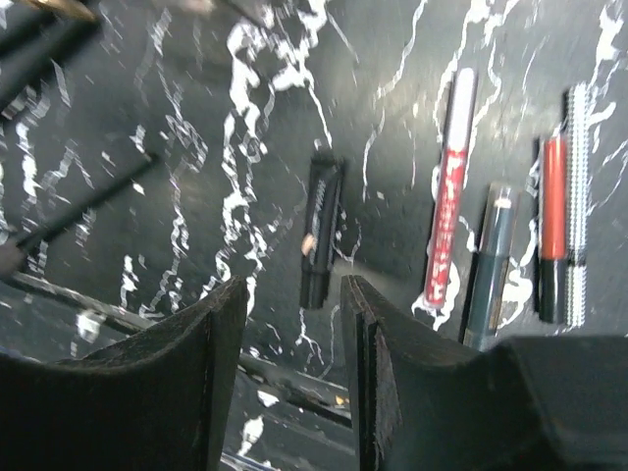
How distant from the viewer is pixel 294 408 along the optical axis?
281 millimetres

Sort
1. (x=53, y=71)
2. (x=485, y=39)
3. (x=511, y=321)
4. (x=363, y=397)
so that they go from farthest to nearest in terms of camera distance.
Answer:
(x=53, y=71), (x=511, y=321), (x=485, y=39), (x=363, y=397)

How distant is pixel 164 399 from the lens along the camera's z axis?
0.068 meters

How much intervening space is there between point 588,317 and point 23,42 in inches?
16.18

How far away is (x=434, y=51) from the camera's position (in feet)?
0.694

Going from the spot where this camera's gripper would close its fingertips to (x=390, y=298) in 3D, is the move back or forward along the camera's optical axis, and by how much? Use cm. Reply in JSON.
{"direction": "forward", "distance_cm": 9.5}

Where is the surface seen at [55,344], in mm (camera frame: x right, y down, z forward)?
(-220, 90, 324)

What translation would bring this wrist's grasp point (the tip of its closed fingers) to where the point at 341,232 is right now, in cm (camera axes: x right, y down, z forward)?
(2.5, -2.1, 9.5)

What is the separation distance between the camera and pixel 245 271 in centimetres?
26.5

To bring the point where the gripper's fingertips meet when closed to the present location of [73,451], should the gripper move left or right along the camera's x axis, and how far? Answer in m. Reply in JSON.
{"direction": "left", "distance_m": 0.022}

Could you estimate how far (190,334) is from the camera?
0.284ft

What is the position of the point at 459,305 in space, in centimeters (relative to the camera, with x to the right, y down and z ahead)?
(8.8, 4.1, 23.5)

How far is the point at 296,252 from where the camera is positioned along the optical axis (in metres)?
0.253

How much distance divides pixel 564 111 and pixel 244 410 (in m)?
0.284

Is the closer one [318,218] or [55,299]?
[318,218]

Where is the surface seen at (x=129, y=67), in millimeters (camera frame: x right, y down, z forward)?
(-125, -115, 257)

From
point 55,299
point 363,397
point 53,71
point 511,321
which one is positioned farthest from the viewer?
point 55,299

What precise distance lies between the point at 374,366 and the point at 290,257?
6.50 inches

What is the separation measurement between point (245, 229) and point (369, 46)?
0.135m

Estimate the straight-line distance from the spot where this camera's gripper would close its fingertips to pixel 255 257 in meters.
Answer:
0.116

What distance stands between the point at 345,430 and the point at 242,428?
0.080m

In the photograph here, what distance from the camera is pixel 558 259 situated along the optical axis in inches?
8.12

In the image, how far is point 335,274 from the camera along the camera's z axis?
250mm

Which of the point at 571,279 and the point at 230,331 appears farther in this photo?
the point at 571,279

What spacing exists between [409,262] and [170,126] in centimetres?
18.0

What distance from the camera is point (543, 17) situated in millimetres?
196

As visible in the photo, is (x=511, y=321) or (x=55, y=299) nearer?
(x=511, y=321)
